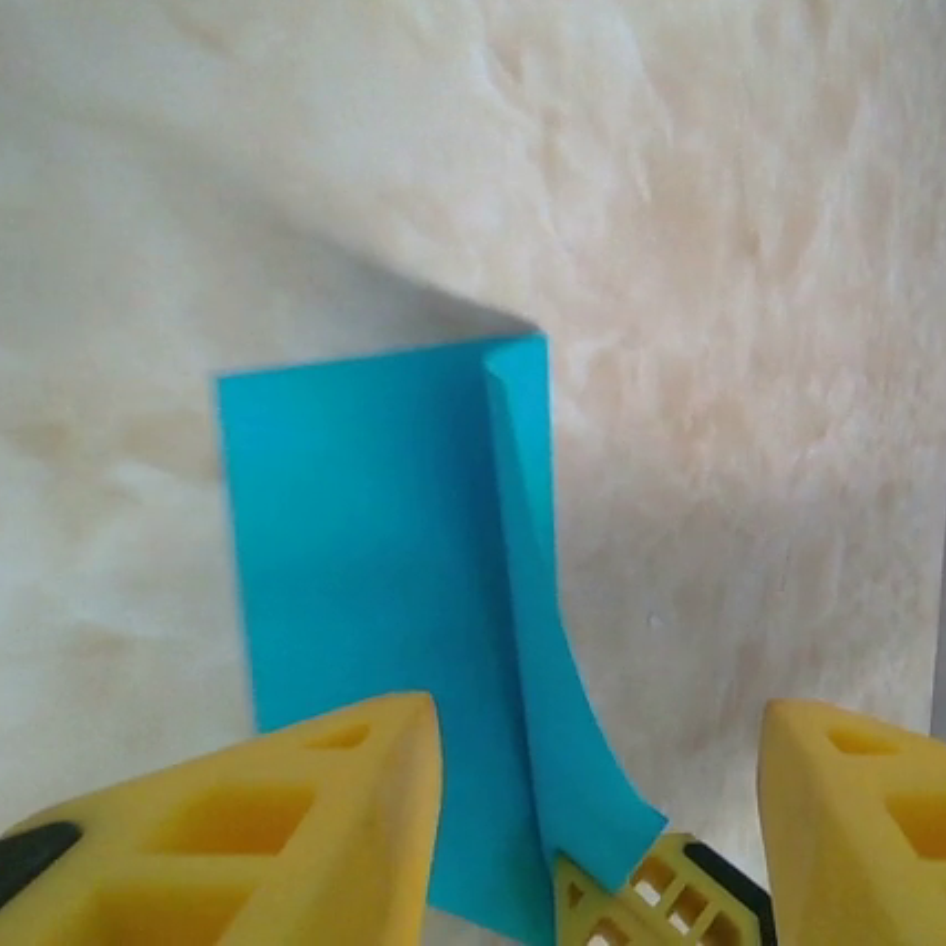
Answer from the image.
> How far in front of the end effector tip, along its axis, is the teal paper sheet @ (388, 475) (cm)? Use a full sentence.
Ignoring sideways offset, the teal paper sheet is ahead of the fingertips along the tool axis by 10.3 cm.
> Right or left: which way to slide the gripper toward the teal paper sheet? Tell me briefly.
The teal paper sheet lies to the gripper's left.
